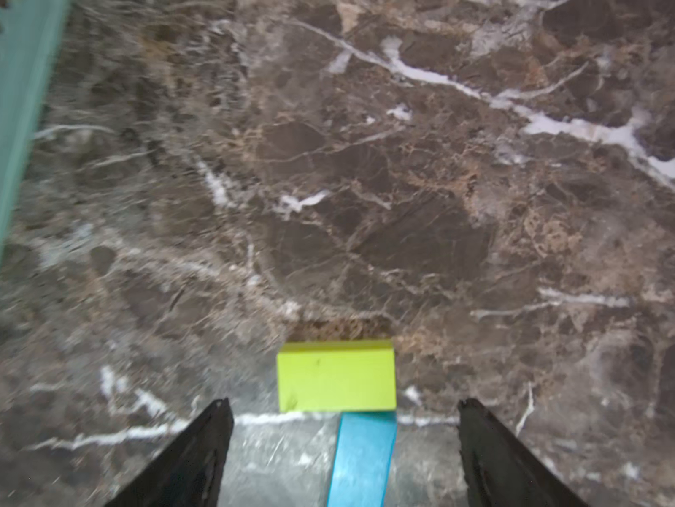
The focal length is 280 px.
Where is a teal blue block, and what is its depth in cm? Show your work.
Location: (366, 437)
Edges: (335, 455), (390, 464)
Size in the image = sqrt((390 - 335)**2 + (464 - 455)**2) = 56 px
Real size ~ 2.8 cm
Depth = focal length * real size / size in the image = 280 * 2.8 / 56 = 14.0 cm
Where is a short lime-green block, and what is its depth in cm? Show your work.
Location: (333, 375)
Edges: (277, 378), (395, 374)
Size in the image = sqrt((395 - 277)**2 + (378 - 374)**2) = 118 px
Real size ~ 6.0 cm
Depth = focal length * real size / size in the image = 280 * 6.0 / 118 = 14.2 cm
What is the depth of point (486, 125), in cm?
15.2
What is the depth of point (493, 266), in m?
0.155
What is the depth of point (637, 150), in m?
0.149
